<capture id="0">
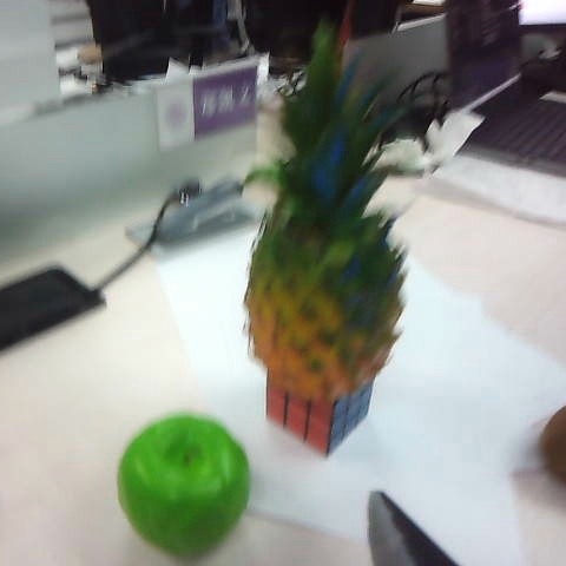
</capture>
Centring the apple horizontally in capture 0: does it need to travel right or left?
right
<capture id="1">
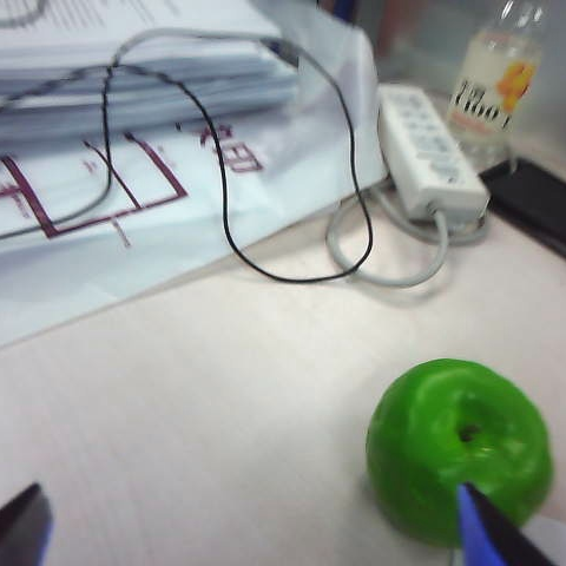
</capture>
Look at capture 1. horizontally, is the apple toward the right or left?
right
